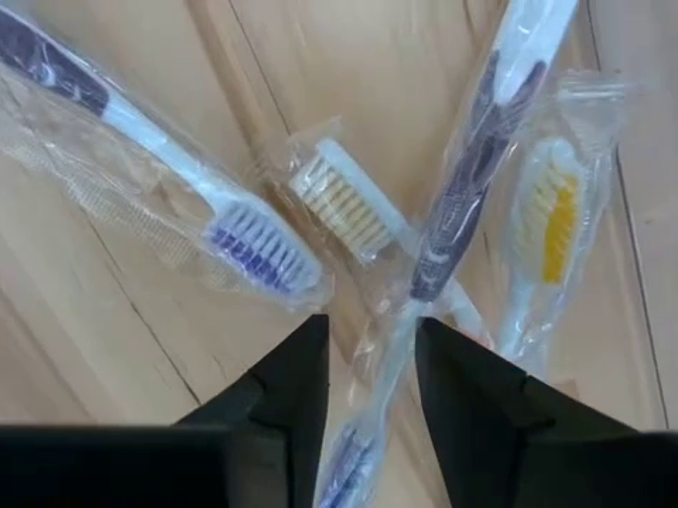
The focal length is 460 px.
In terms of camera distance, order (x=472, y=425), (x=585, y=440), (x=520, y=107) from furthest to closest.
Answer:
(x=520, y=107)
(x=472, y=425)
(x=585, y=440)

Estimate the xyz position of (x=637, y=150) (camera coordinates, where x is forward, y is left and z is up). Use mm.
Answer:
(124, -80, 28)

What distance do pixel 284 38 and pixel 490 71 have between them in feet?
0.166

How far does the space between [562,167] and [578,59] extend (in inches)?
1.10

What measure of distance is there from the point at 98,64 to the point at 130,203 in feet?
0.111

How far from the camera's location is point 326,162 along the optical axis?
0.114m

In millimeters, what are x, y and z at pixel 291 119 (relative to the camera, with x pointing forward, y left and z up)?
(115, 12, 34)

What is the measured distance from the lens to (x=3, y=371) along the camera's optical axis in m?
0.127

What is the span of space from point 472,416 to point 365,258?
57 mm

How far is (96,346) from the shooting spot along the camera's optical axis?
127 millimetres

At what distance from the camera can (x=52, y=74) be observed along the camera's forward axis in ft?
0.346

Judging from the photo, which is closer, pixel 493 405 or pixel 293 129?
pixel 493 405

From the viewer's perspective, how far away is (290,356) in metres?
0.081

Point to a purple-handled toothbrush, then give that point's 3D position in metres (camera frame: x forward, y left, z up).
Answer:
(465, 184), at (0.112, -0.031, 0.017)

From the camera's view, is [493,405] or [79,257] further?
[79,257]

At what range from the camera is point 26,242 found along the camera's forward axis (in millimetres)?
118

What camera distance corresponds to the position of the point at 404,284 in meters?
0.123

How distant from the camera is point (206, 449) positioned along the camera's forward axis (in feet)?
0.114
